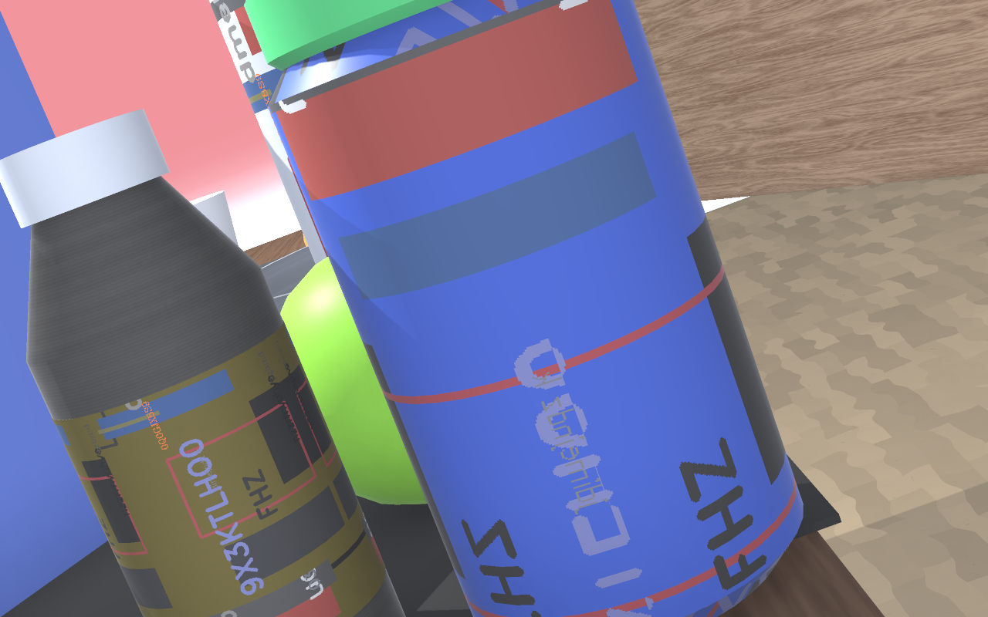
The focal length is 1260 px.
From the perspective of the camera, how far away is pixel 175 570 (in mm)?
237

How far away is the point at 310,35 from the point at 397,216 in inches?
1.29

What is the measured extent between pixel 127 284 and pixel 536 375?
78 millimetres

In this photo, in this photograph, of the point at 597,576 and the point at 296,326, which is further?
the point at 296,326

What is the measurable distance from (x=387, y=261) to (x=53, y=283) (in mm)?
66

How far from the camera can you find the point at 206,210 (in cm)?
62.9

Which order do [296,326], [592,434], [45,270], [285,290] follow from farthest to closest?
[285,290] > [296,326] > [45,270] > [592,434]

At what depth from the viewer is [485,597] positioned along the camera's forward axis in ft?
0.76

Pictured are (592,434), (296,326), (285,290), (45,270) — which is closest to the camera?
(592,434)

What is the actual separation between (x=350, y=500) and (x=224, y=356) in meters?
0.04

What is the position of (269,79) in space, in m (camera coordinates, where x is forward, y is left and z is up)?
(0.377, 0.067, 0.069)

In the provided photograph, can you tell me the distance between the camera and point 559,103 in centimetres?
20.3

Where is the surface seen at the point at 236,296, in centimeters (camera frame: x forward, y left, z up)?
(23.8, 4.9, 0.2)

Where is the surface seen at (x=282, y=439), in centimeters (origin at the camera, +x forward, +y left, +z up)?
(24.0, 4.0, -2.5)

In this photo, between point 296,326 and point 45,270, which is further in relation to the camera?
point 296,326

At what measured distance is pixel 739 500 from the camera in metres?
0.22

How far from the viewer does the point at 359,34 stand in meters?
0.20

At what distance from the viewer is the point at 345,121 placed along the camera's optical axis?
0.676ft

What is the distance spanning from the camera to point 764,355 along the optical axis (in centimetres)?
299.0

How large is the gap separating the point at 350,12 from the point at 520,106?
0.03 meters

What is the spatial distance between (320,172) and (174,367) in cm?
4.7

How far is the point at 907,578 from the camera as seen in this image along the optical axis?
1.80 metres
